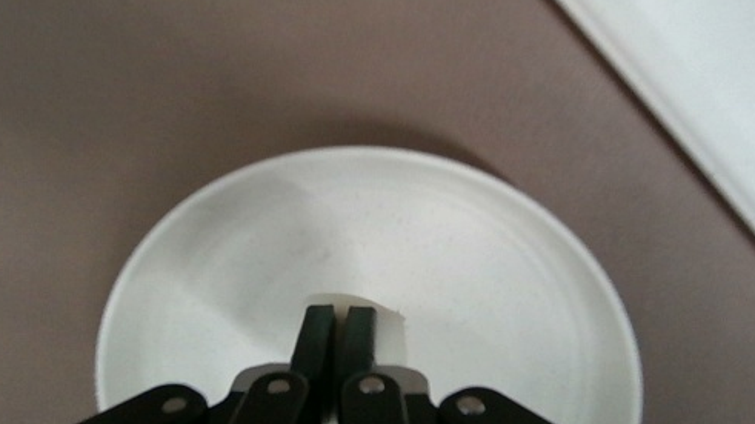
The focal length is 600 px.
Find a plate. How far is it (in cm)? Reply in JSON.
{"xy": [489, 295], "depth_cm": 21.9}
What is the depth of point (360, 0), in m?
0.204
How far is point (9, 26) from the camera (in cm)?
21.3
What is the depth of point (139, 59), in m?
0.213
